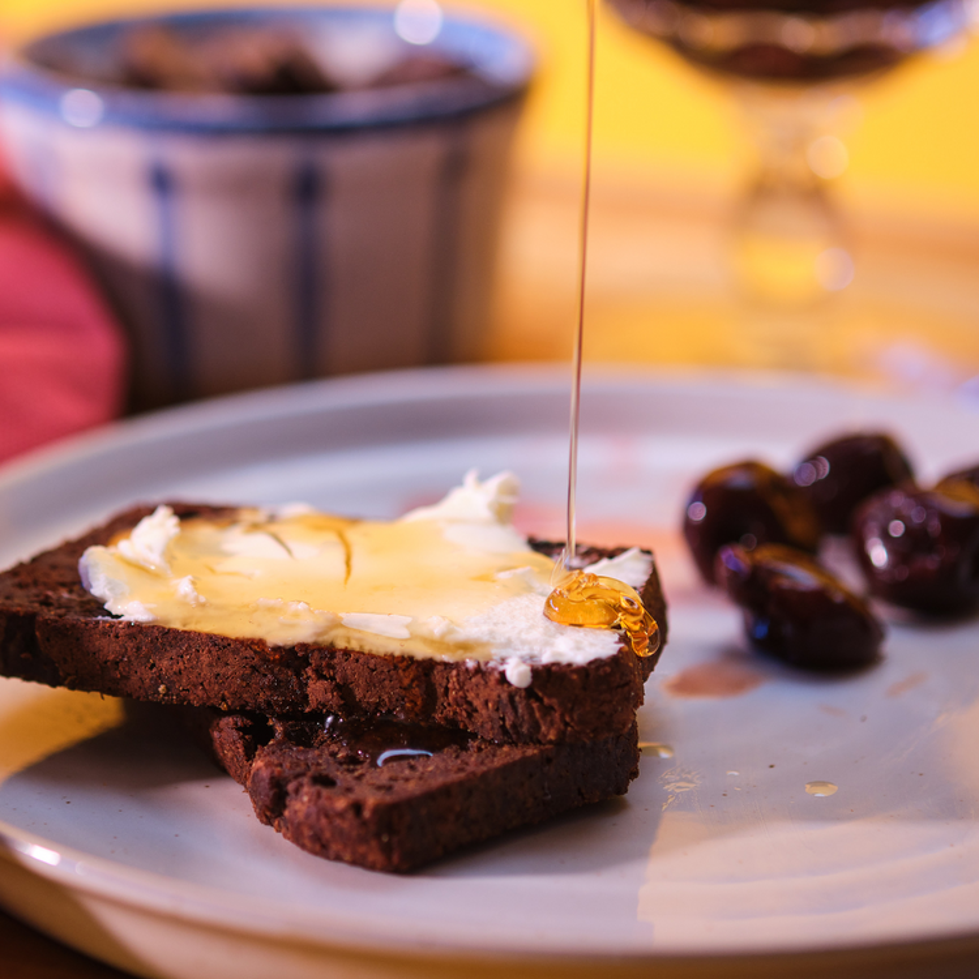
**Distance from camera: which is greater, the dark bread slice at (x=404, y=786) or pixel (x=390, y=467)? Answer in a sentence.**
Pixel (x=390, y=467), it's more distant.

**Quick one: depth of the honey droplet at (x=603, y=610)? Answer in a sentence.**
That's 0.283 m.

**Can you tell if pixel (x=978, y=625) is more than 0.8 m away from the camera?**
nope

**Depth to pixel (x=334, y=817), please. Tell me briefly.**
0.264 m or so.

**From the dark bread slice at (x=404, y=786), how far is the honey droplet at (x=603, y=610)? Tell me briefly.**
Around 0.040 m.

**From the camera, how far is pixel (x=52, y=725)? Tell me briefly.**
Around 0.298 m.

